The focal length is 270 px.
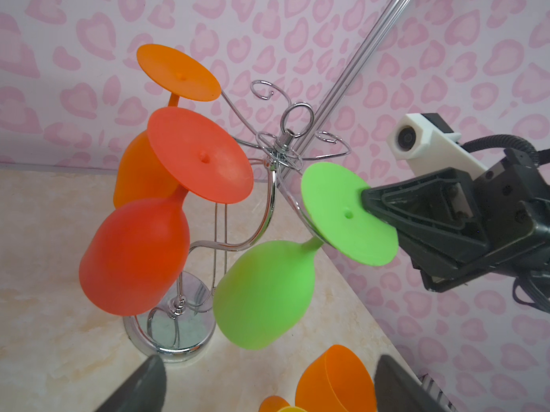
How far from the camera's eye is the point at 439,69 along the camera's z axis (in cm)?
71.3

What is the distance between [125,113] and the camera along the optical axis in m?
0.536

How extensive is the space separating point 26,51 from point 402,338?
3.296 feet

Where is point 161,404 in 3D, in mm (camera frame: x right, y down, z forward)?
(-39, 64, 87)

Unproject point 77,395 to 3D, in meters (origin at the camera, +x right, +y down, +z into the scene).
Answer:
(-0.234, 0.209, 0.298)

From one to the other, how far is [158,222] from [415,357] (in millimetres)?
823

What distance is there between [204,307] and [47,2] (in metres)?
0.478

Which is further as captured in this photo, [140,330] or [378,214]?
[140,330]

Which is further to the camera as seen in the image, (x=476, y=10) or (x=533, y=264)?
(x=476, y=10)

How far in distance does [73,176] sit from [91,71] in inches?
7.26

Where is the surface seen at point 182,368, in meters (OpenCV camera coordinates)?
(-0.138, 0.226, 0.382)

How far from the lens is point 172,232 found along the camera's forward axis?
215 millimetres

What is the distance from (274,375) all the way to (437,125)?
0.433 m

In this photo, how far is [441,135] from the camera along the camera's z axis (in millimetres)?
236

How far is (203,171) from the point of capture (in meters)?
0.166

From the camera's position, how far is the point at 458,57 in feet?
2.258

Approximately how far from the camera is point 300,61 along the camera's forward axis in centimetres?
71.4

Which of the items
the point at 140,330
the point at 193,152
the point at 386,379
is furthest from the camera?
the point at 140,330

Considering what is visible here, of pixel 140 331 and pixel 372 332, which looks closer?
pixel 140 331

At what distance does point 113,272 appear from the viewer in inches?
8.19

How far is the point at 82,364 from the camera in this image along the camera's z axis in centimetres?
32.0

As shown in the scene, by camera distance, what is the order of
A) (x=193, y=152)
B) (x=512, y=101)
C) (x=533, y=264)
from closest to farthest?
(x=193, y=152)
(x=533, y=264)
(x=512, y=101)

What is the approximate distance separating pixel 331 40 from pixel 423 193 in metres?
0.656
